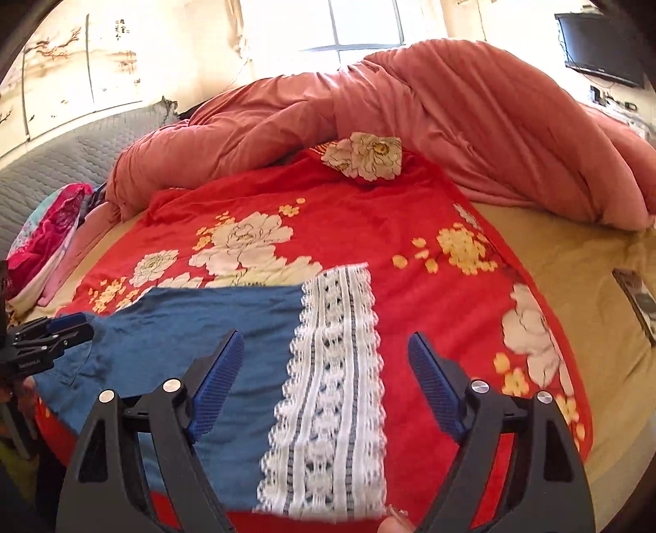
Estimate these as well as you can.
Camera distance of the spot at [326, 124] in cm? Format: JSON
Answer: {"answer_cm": 48.3}
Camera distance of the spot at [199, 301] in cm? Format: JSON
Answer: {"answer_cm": 25.8}
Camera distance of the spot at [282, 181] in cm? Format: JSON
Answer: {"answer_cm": 50.8}
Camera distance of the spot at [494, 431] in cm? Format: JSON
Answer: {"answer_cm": 4.7}
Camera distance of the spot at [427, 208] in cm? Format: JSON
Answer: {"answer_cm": 34.5}
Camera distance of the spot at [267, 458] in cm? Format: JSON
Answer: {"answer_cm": 11.9}
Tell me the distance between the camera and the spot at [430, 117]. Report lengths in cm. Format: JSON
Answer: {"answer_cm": 40.7}
